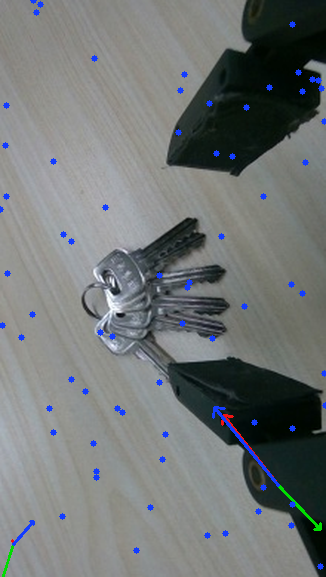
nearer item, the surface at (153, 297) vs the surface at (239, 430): the surface at (239, 430)
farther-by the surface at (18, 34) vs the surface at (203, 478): 3.7 centimeters
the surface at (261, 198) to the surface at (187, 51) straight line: 7.8 centimeters
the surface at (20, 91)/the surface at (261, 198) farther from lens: the surface at (20, 91)
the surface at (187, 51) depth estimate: 14.8 centimeters
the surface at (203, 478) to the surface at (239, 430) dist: 9.1 centimeters
